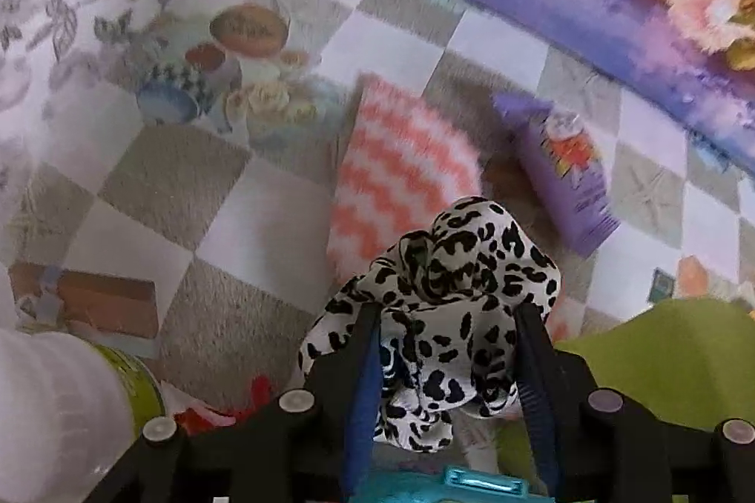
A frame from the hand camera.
A graduated filter darkens the photo progressively toward its top edge. Which of the purple packet at (555, 150) or the black-and-white spotted scrunchie gets darkened more?
=> the purple packet
A crop window starts centred on the image; to bring it closer to the purple packet at (555, 150), should it slide left or right?
=> right
If the camera's view of one object were obstructed by the other after lining them up, which would be doing the obstructing, the purple packet at (555, 150) or the black-and-white spotted scrunchie?
=> the black-and-white spotted scrunchie
To find the purple packet at (555, 150) in a copy of this photo flipped top-to-bottom, should you look on the left or right?
=> right
